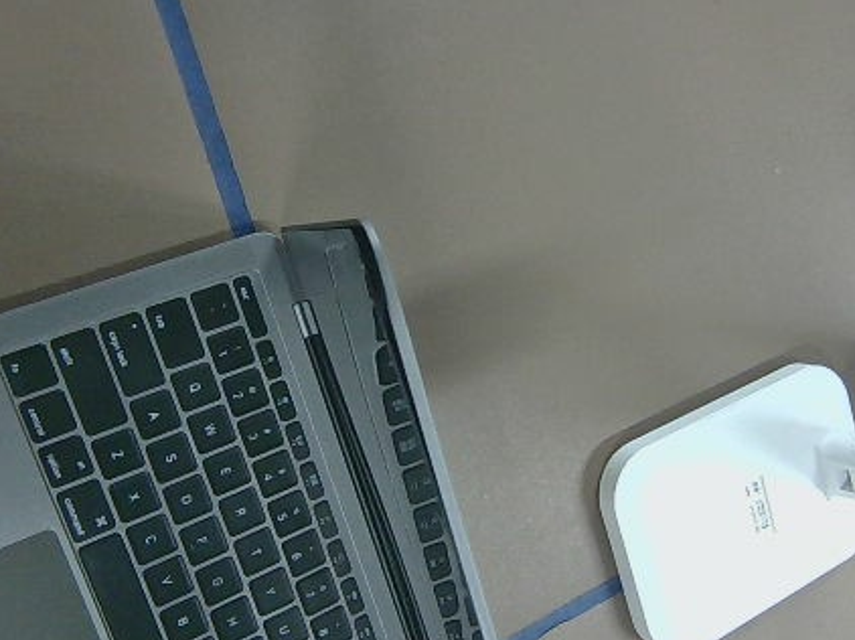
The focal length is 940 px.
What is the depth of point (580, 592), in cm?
49.4
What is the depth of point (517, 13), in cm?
46.2
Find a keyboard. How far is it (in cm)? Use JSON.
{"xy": [157, 412], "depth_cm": 38.8}
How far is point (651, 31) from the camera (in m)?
0.50
